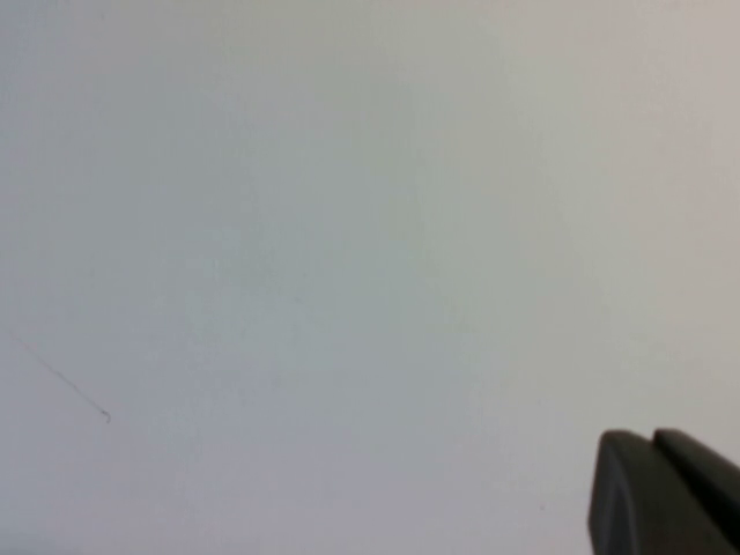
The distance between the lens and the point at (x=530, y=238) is 0.54 m.
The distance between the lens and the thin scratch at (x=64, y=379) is 0.58 m.
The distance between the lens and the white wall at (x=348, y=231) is 0.54 m.
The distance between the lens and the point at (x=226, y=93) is 0.53 m.
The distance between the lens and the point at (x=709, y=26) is 0.50 m.
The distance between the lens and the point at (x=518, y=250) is 0.54 m.
